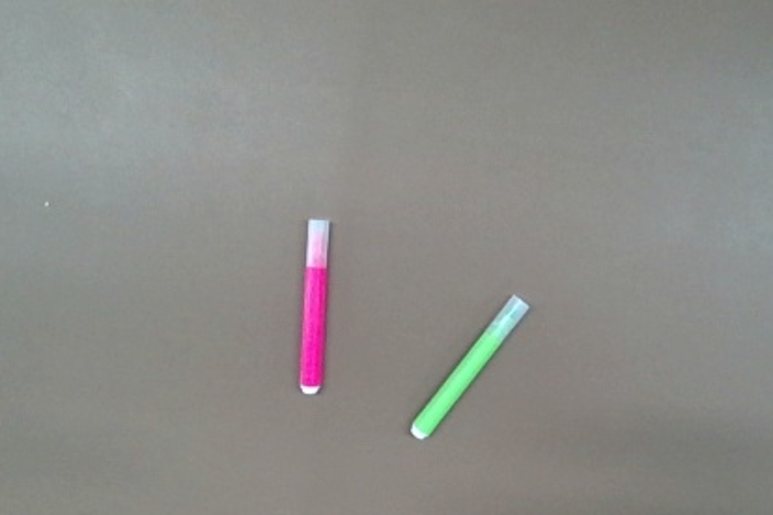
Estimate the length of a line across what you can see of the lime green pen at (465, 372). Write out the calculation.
Actual size ≈ 13.3 cm
Edges: (414, 437), (522, 300)
Size in pixels = √((522 − 414)² + (437 − 300)²) = 174 px
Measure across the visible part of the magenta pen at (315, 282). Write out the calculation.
Actual size ≈ 13.3 cm
Edges: (310, 394), (319, 219)
Size in pixels = √((319 − 310)² + (394 − 219)²) = 175 px
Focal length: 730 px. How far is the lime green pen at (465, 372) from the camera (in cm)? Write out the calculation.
Depth = focal length × actual size / size in pixels = 730 × 13.3 / 174 = 55.8 cm
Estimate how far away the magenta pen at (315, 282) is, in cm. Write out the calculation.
Depth = focal length × actual size / size in pixels = 730 × 13.3 / 175 = 55.5 cm
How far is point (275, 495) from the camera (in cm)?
58.5
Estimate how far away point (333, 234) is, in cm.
54.8
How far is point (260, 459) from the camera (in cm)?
58.0
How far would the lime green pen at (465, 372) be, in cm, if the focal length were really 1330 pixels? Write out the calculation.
Depth = focal length × actual size / size in pixels = 1330 × 13.3 / 174 = 101.7 cm
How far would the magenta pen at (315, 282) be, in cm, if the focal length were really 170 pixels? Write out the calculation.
Depth = focal length × actual size / size in pixels = 170 × 13.3 / 175 = 12.9 cm
